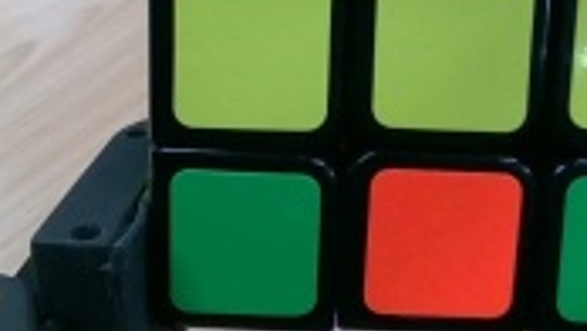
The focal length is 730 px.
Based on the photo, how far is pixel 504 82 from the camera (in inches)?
3.04

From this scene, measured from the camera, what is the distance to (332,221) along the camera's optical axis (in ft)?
0.266

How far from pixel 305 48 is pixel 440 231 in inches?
0.98

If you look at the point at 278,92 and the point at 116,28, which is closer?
the point at 278,92

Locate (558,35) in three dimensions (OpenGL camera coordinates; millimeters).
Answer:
(28, 14, -76)

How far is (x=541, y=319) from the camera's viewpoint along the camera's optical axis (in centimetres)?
8.2

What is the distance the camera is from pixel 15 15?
326mm

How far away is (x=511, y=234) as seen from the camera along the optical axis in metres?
0.080

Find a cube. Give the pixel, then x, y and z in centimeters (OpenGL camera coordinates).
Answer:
(446, 35), at (1.6, 1.4, -7.6)

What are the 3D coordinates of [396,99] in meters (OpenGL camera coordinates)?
(0.011, 0.007, -0.078)

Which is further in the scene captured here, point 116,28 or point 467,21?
point 116,28

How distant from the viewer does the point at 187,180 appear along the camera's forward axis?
0.267 feet

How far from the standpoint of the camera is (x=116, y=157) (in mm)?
95

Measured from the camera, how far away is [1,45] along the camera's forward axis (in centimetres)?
30.7

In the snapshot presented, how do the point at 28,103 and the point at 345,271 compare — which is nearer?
the point at 345,271

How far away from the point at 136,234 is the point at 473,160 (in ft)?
0.122
